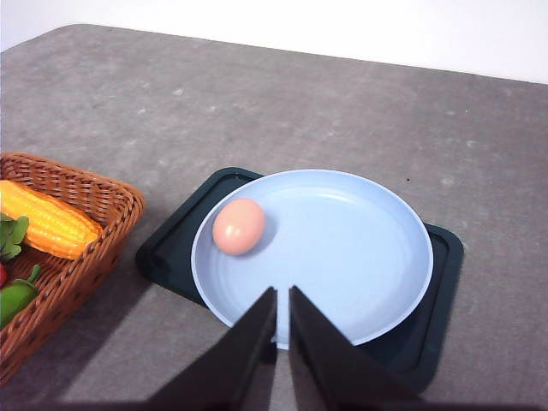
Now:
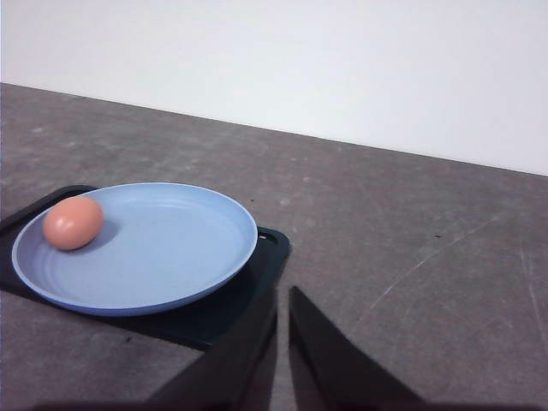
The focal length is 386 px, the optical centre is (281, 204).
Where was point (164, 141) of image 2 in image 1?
[301, 97]
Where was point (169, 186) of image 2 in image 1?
[322, 173]
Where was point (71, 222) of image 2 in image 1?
[239, 229]
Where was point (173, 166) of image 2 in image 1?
[314, 132]
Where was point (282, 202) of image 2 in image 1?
[444, 181]
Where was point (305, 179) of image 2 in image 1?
[469, 144]
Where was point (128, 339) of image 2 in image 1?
hidden
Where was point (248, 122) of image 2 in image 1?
[389, 58]
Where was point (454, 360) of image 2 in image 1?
out of view
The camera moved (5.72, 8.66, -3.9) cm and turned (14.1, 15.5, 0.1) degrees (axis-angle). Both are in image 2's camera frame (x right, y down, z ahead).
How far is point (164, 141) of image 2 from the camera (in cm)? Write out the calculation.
Same point in image 1: (301, 97)
Lens distortion: small
Corrected for the turn = (301, 97) rotated by (-14.1, -15.5, -0.1) degrees = (196, 194)
Parallax in y = 194 - 141 = 53 px
Pixels from centre = 194 - 204 = -10 px
Depth = (focal length × move down - pixels from centre × move ahead) / parallax = (386 × 8.66 - (-10) × (-3.9)) / 53 = (3342.76 - 39) / 53 = 3303.76 / 53 = 62.3 cm
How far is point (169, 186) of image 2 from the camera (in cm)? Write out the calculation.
Same point in image 1: (322, 173)
Lens distortion: small
Corrected for the turn = (322, 173) rotated by (-14.1, -15.5, -0.1) degrees = (216, 269)
Parallax in y = 269 - 186 = 83 px
Pixels from centre = 269 - 204 = 65 px
Depth = (focal length × move down - pixels from centre × move ahead) / parallax = (386 × 8.66 - 65 × (-3.9)) / 83 = (3342.76 - (-253.5)) / 83 = 3596.26 / 83 = 43.3 cm
